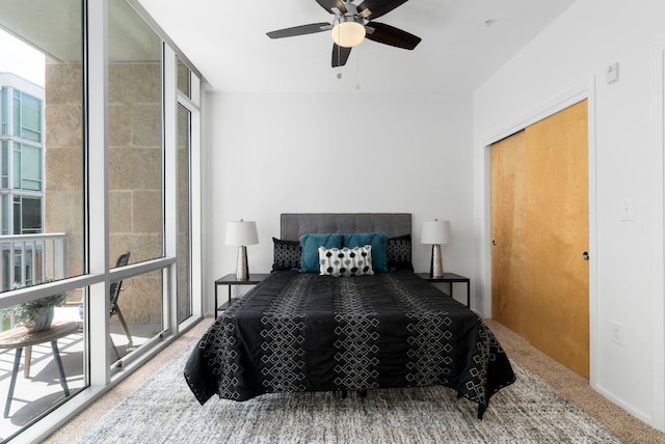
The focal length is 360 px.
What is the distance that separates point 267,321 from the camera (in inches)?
81.1

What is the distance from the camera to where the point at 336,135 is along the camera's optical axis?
4.24 metres

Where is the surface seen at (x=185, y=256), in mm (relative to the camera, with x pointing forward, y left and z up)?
(3932, 1622, -384)

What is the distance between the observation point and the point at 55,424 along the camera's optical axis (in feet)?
6.29

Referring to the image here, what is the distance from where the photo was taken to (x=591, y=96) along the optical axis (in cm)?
236

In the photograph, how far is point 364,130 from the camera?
13.9 feet

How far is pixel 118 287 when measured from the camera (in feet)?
8.77

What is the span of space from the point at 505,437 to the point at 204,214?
11.6 ft

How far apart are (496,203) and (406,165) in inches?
42.6

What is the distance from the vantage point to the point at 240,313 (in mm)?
2109

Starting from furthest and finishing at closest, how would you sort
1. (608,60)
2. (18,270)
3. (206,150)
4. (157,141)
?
(206,150) → (157,141) → (608,60) → (18,270)

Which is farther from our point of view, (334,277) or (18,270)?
(334,277)

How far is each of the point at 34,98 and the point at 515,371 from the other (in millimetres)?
3529

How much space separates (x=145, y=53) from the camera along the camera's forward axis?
9.98 ft

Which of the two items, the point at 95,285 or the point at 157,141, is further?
the point at 157,141

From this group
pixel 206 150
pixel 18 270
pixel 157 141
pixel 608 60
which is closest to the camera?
pixel 18 270

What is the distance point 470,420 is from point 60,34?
3308 mm

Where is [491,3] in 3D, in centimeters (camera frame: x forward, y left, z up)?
(251, -112, 154)

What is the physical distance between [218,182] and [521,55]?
11.1ft

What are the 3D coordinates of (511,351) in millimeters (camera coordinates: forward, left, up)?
(3062, -1540, -1112)

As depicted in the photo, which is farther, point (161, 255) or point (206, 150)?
point (206, 150)

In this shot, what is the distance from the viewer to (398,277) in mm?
3289

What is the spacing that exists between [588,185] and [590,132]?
0.35 metres
